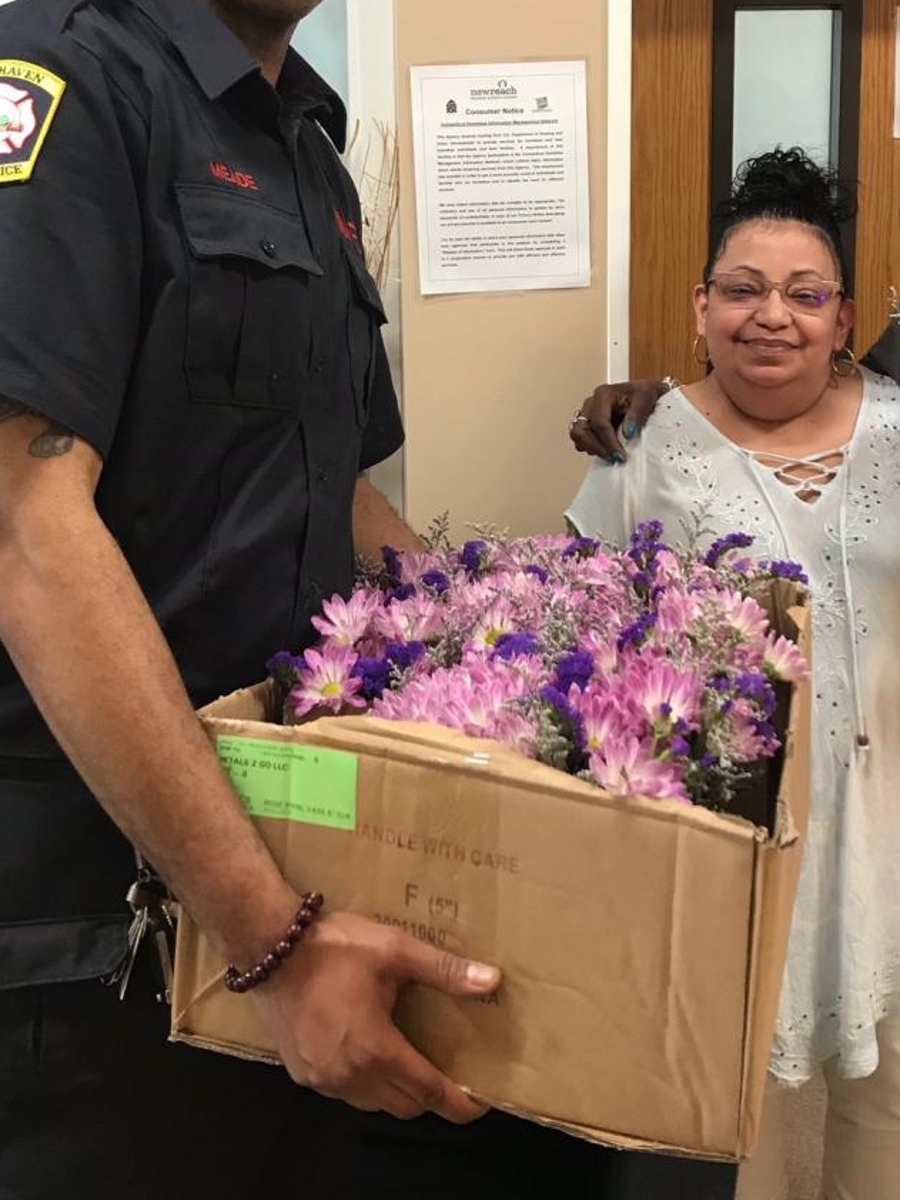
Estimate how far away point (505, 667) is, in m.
0.917
